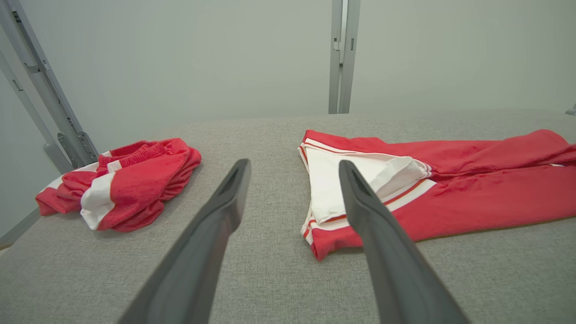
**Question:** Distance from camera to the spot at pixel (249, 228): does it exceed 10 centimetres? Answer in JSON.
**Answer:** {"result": true}

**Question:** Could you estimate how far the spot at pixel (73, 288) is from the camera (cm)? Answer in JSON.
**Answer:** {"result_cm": 20.1}

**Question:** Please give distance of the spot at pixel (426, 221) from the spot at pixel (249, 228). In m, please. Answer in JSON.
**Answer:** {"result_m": 0.185}

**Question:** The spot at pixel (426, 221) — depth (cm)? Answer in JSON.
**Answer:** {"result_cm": 22.1}

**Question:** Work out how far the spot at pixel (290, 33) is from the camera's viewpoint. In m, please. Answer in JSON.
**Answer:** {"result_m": 0.695}

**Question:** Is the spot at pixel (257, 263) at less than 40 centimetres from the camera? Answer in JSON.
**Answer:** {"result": true}

